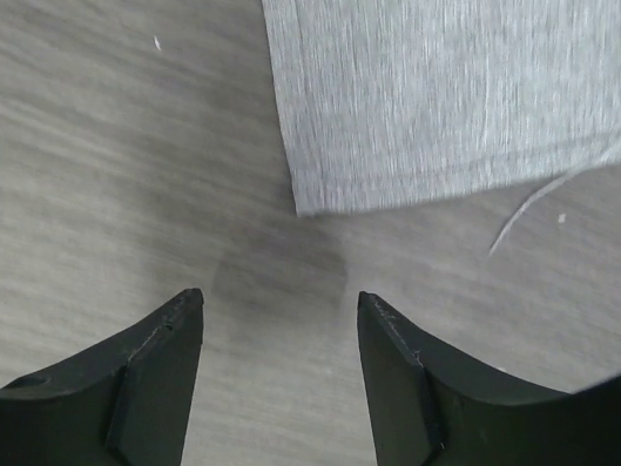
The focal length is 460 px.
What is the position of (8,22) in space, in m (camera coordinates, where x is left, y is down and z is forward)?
(0.091, -0.063, 0.135)

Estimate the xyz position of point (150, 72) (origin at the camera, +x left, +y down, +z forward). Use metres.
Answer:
(0.050, -0.051, 0.143)

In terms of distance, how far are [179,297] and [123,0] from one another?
92mm

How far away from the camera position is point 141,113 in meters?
0.146

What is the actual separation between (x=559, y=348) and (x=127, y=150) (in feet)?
0.593

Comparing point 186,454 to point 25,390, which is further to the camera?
point 186,454

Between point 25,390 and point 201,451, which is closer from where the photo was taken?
point 25,390

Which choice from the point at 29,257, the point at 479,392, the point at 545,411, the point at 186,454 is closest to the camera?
the point at 545,411

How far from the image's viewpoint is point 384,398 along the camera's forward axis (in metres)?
0.107

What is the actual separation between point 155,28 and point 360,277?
0.353ft

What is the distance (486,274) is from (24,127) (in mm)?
168

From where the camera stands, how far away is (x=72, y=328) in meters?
0.158

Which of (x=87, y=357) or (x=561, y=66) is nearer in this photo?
(x=87, y=357)

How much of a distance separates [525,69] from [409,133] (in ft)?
0.147

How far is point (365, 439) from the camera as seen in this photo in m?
0.185

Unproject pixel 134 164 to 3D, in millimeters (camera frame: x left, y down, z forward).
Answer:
(58, -22, 149)

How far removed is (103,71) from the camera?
141 mm

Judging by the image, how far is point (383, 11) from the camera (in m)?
0.149

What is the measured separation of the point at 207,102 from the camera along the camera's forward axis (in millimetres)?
148

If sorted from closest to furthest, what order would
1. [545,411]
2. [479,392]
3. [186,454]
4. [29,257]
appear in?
1. [545,411]
2. [479,392]
3. [29,257]
4. [186,454]

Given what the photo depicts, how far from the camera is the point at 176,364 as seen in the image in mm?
109

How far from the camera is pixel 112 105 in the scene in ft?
0.472

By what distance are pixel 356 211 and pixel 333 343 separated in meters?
0.051
